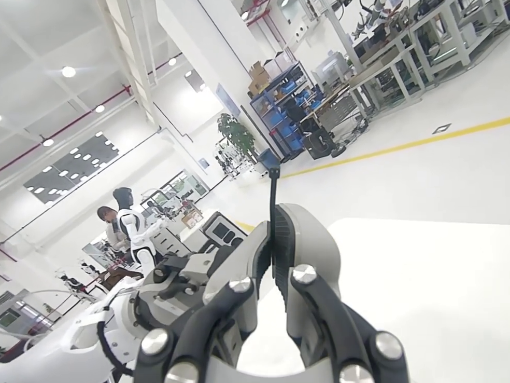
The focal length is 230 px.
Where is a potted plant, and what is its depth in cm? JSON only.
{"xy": [236, 134], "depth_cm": 539.0}
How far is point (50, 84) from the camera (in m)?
4.63
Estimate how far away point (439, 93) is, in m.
2.79
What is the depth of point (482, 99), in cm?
207.9
